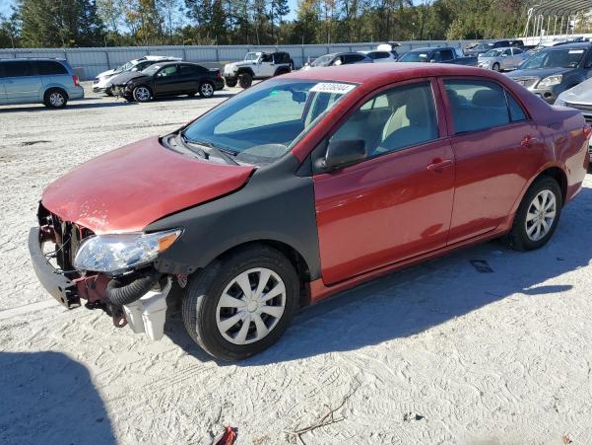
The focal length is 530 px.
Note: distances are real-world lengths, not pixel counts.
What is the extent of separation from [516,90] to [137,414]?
157 inches

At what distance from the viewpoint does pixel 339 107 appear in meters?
3.61

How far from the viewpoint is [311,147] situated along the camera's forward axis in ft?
11.3

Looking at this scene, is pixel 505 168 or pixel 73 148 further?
pixel 73 148

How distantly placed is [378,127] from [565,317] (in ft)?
6.28

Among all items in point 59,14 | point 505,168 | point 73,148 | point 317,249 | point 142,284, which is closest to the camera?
point 142,284

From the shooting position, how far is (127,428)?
111 inches

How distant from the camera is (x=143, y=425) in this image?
9.34ft

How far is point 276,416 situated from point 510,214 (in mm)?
2869

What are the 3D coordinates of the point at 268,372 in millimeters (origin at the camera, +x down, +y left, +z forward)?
(921, 169, 3269)

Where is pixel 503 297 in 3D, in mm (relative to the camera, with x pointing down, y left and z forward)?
(583, -1619, 4127)

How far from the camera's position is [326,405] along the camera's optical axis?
9.73 feet

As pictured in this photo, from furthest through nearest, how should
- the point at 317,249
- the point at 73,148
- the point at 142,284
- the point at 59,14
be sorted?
1. the point at 59,14
2. the point at 73,148
3. the point at 317,249
4. the point at 142,284

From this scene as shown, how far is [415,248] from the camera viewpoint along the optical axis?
13.1 feet

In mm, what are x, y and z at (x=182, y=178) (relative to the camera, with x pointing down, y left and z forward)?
(-275, 703, 3315)

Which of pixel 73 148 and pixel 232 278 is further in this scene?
pixel 73 148

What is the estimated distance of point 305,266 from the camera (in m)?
3.50

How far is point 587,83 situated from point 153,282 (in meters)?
8.03

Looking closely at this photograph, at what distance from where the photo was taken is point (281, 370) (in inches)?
129

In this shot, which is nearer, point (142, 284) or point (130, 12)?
point (142, 284)

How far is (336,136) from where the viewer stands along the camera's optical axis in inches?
139

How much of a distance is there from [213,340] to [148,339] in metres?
0.66

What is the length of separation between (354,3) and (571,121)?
78.3 meters
